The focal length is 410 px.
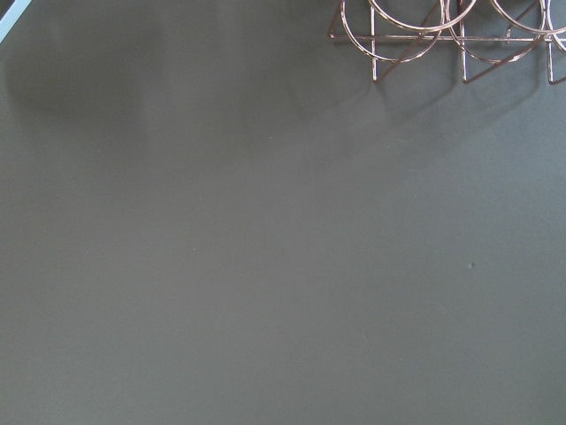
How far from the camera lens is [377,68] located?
1.293ft

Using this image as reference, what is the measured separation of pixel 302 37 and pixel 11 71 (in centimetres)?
26.7

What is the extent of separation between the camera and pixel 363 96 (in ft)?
1.29

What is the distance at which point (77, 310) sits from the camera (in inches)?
14.78

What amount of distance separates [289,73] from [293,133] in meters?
0.06

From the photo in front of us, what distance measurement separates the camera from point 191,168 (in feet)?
1.25

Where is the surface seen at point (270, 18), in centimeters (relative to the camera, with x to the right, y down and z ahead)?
(-1.2, -18.4, 38.6)

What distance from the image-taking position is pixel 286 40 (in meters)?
0.39

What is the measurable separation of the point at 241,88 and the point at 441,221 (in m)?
0.23

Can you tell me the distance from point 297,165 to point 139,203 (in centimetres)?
15.1

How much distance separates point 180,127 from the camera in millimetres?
381

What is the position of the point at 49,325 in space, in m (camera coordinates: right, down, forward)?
(-0.213, 0.101, 0.374)

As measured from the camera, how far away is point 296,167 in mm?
389

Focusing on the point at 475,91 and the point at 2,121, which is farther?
the point at 475,91

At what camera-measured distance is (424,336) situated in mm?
400

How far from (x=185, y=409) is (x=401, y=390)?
8.16 inches

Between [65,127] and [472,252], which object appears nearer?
[65,127]

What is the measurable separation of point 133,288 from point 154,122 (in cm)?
15.4

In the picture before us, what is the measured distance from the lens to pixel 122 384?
379mm

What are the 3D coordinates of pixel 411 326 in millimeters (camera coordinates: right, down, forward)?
(124, 108, 399)
